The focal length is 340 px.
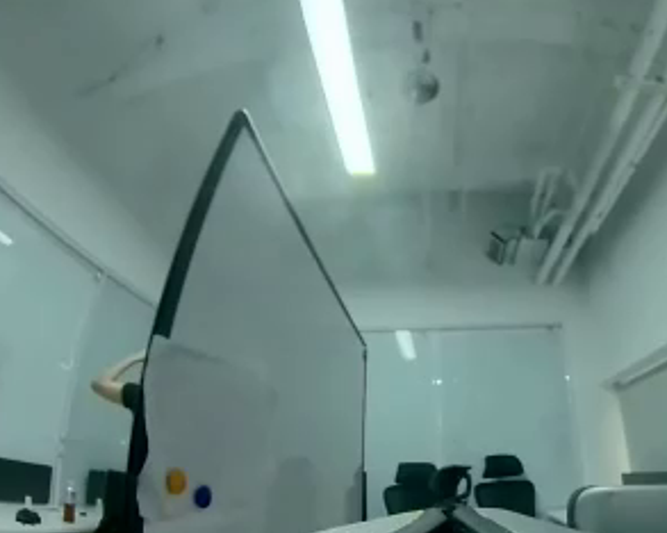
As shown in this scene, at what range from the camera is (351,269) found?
3.475 metres

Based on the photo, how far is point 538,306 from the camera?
111.97 inches

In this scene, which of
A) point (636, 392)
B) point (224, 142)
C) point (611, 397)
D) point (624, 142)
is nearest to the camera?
point (224, 142)

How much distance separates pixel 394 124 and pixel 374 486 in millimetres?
2937

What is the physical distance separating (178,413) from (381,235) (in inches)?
127.87

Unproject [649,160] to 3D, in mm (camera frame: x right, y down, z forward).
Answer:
(2185, -911, 1838)

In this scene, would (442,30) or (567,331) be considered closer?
(442,30)

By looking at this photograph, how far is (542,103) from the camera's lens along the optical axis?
7.309 ft

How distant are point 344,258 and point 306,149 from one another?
1095 millimetres

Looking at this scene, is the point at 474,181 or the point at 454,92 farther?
the point at 474,181

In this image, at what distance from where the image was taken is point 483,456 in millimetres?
2304

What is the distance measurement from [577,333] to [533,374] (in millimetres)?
617

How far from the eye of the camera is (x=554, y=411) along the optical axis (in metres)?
2.329

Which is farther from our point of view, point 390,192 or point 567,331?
point 390,192

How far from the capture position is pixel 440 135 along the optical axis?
2.731 m

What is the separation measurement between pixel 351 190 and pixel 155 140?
183.3cm

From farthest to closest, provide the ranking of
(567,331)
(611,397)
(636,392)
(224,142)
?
(567,331) → (611,397) → (636,392) → (224,142)

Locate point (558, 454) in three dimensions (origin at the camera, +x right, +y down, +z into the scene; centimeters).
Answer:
(180.5, 152.6, 213.1)

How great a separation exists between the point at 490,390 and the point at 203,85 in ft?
11.184

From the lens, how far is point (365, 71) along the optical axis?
2.435 m

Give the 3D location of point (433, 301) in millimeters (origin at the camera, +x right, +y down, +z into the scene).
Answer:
(926, 317, 3127)

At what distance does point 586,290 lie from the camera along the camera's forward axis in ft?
9.107

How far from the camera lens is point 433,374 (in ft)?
9.125
